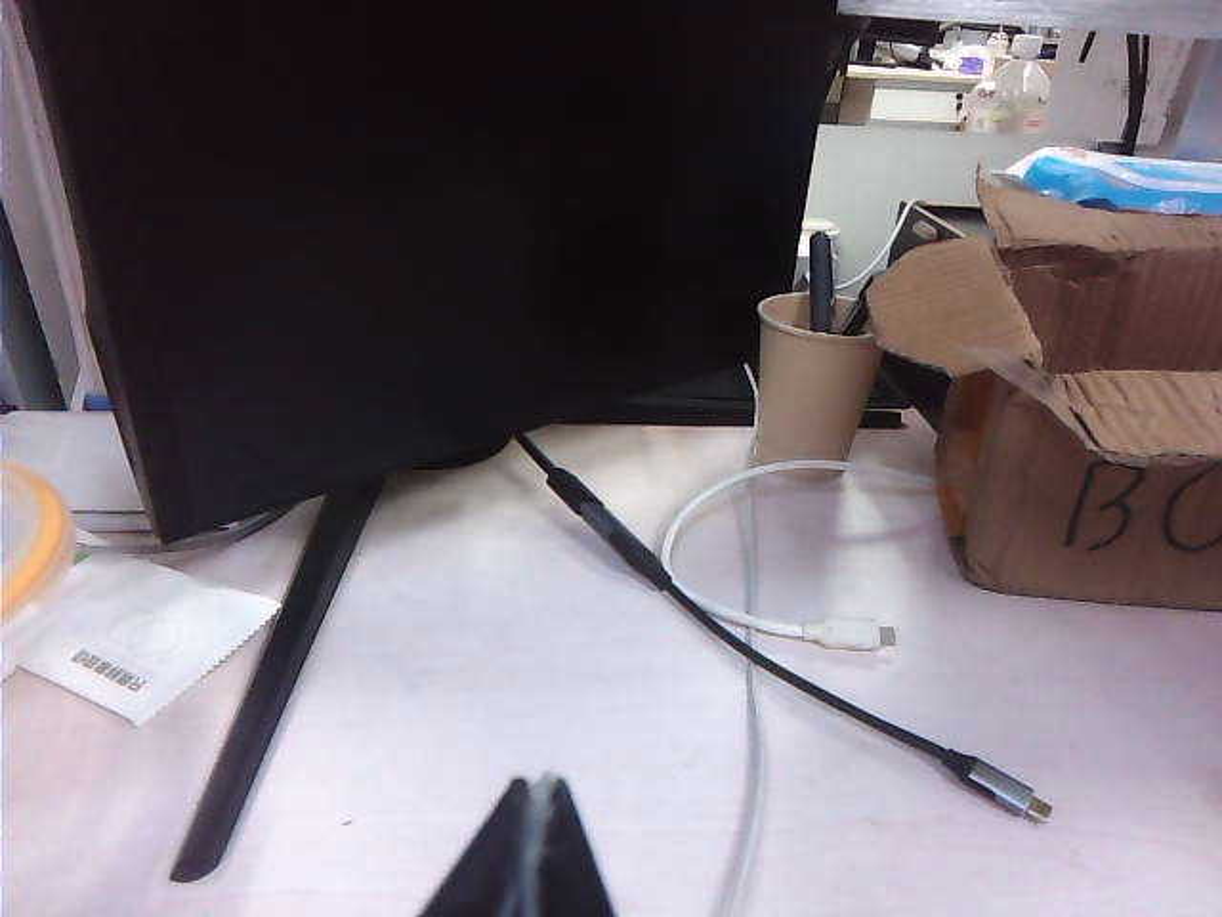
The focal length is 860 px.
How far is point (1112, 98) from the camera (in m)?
0.704
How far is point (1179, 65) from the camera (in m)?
0.595
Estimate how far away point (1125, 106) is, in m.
0.674
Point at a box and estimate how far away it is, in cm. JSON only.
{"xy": [1075, 329], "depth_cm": 42.9}
